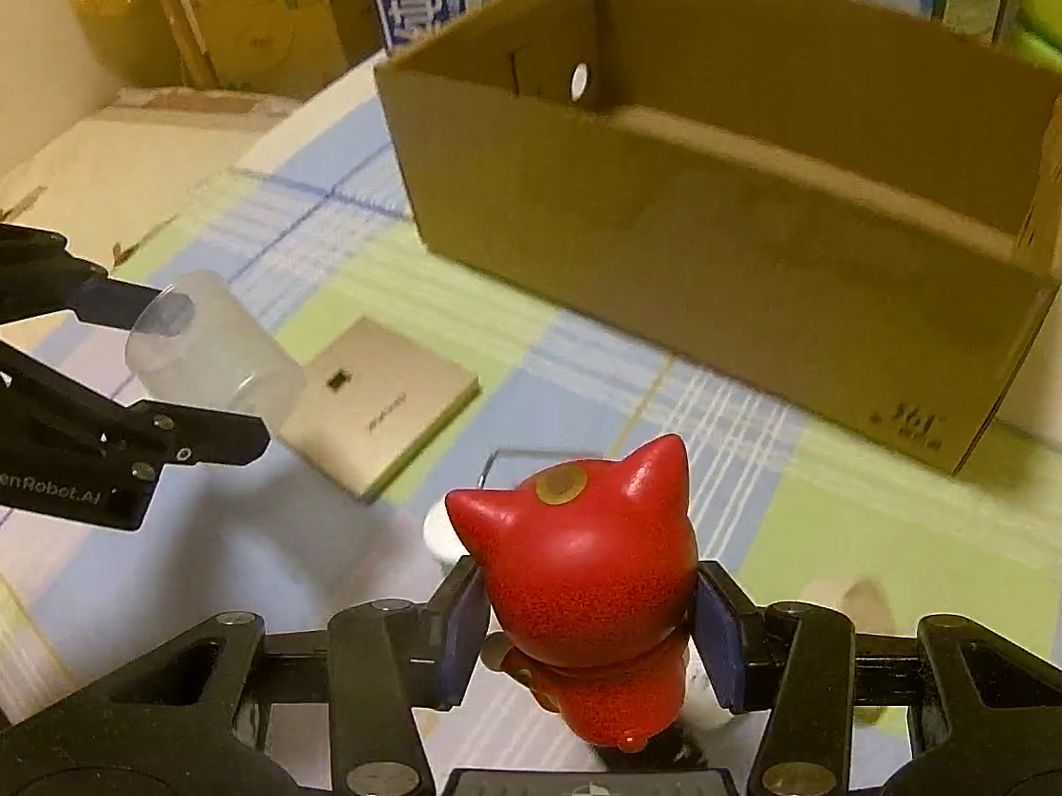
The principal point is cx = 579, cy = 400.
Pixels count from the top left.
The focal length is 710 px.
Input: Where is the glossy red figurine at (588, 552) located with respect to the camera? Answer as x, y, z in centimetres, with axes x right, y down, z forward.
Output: (-0.1, 2.4, 11.5)
